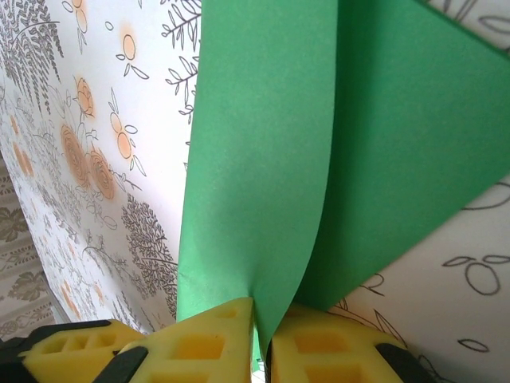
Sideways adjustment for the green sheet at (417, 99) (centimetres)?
right: 2.4
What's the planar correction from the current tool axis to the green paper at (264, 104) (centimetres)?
right: 0.1, up: 6.0
